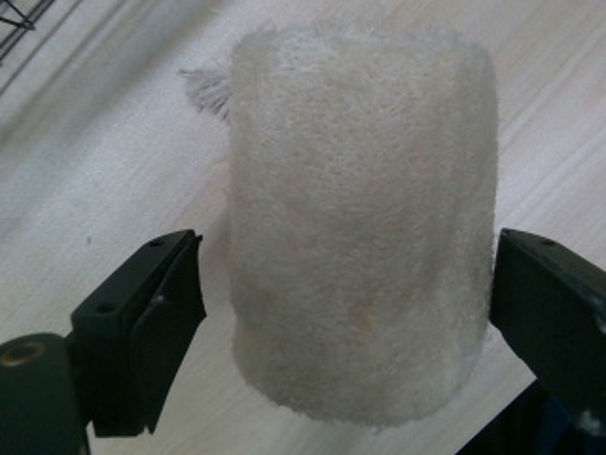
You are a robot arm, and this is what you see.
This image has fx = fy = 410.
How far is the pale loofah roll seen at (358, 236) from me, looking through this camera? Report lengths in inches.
Around 2.6in.
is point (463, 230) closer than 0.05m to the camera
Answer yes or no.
No.
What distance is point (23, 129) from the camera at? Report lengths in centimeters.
Its depth is about 12.0cm.
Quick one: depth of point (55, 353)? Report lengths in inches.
I'd say 2.5in.
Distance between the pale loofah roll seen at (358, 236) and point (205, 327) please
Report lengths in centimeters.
That's roughly 9.5cm.
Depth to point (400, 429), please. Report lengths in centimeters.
I'd estimate 16.4cm.
